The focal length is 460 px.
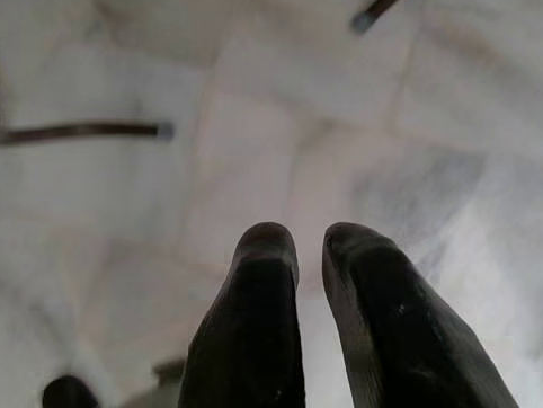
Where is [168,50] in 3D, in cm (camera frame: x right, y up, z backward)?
(-17.3, 25.7, -75.8)

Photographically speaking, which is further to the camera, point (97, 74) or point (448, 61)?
point (97, 74)

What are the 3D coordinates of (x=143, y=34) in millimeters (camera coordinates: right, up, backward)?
(-221, 293, -780)

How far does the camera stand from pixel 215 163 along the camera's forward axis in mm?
689

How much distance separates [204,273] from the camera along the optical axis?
26.17 inches

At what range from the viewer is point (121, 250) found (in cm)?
68.5

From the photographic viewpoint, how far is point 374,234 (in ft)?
0.288

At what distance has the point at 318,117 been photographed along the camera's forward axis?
2.233 ft

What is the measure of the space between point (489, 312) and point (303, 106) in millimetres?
390

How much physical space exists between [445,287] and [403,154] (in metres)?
0.195

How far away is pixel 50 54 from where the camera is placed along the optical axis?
2.652 ft

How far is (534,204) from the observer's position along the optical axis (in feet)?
2.082

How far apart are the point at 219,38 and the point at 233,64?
0.058 meters

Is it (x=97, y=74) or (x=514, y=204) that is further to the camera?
(x=97, y=74)

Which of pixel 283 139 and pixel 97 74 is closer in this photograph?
pixel 283 139

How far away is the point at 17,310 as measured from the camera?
0.694 metres

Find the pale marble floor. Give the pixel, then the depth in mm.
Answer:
(237, 73), 713 mm

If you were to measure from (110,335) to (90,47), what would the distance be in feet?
1.625
